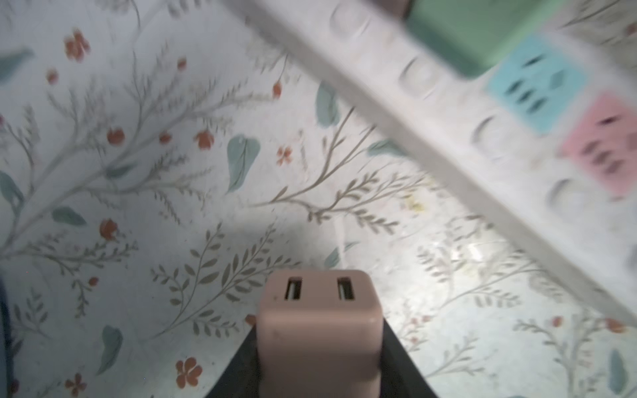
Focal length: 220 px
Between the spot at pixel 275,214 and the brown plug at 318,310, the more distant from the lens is the spot at pixel 275,214.
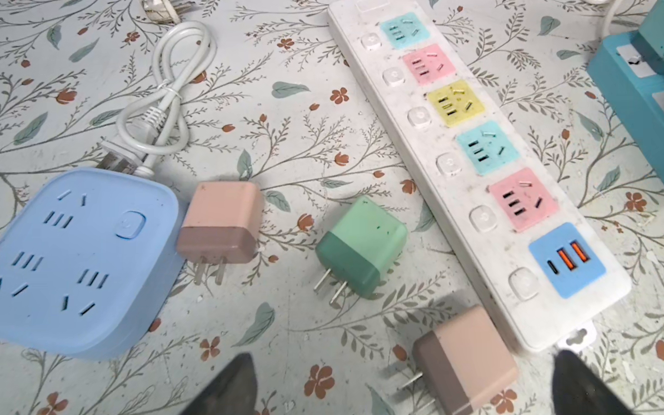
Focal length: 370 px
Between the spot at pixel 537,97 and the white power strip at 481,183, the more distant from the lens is the spot at pixel 537,97.
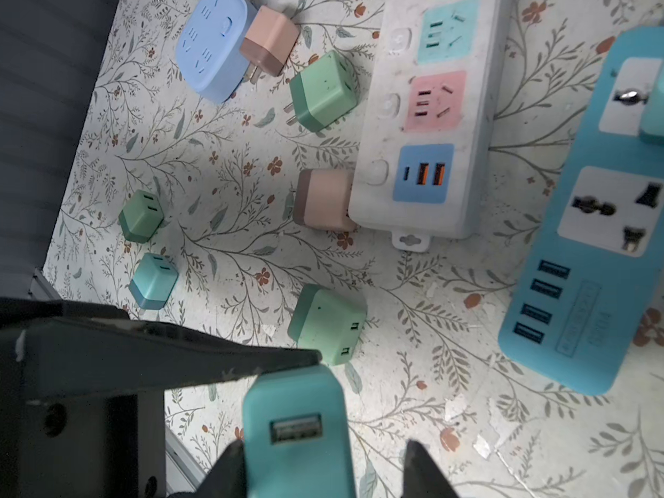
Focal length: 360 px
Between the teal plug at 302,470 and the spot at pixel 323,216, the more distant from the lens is the spot at pixel 323,216.
